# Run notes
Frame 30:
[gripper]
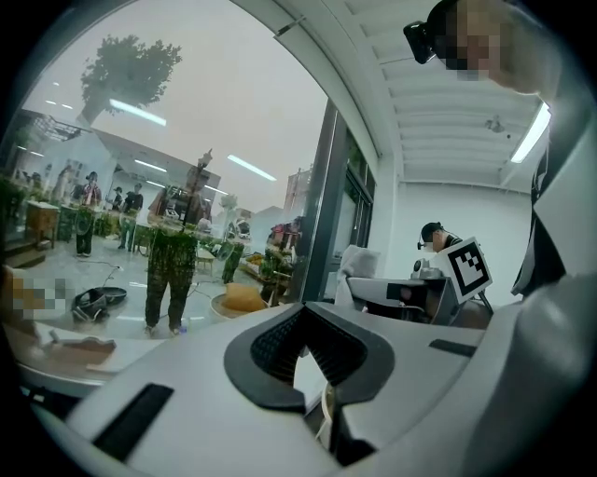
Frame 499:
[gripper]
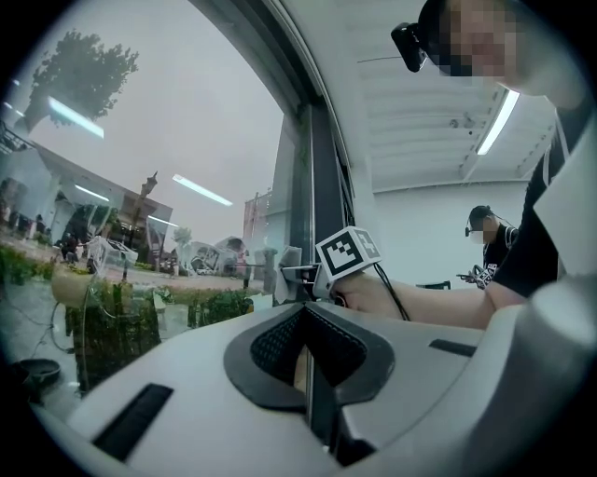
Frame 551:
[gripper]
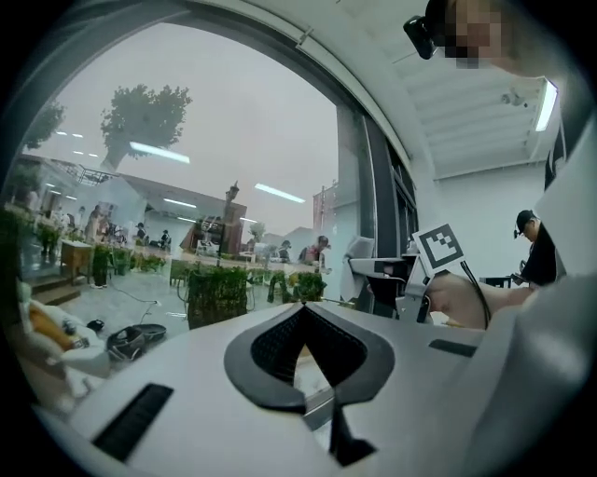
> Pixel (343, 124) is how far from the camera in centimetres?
about 95.6 centimetres
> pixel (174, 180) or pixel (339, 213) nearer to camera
pixel (174, 180)
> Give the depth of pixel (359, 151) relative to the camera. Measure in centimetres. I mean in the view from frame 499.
about 141.8 centimetres
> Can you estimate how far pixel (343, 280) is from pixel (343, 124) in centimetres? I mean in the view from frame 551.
about 126.5 centimetres
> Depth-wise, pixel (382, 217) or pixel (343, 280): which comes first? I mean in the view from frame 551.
pixel (343, 280)
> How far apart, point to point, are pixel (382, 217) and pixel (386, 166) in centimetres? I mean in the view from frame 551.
about 36.7 centimetres
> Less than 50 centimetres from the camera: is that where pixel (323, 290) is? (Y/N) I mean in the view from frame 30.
N
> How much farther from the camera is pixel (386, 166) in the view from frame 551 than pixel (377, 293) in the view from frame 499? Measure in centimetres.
60.8 centimetres
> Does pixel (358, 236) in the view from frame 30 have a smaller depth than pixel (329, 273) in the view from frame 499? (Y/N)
N
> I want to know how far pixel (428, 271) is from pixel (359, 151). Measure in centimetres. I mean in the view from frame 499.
about 206.1 centimetres
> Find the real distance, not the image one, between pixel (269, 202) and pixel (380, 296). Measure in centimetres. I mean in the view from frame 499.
about 51.3 centimetres
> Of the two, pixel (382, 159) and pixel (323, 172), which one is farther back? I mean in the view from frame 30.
pixel (382, 159)
